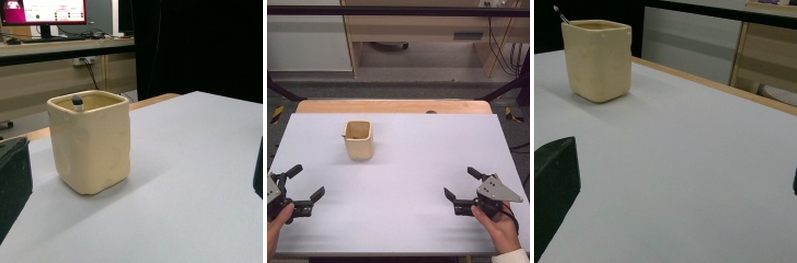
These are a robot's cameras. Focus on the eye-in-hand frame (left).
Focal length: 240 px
Please check if the cup located at (90, 143)'s width goes beyond 2 inches.
1. No 2. Yes

2.

what depth is the cup located at (90, 143) at
1. 3 inches 2. 10 inches 3. 7 inches 4. 4 inches

2.

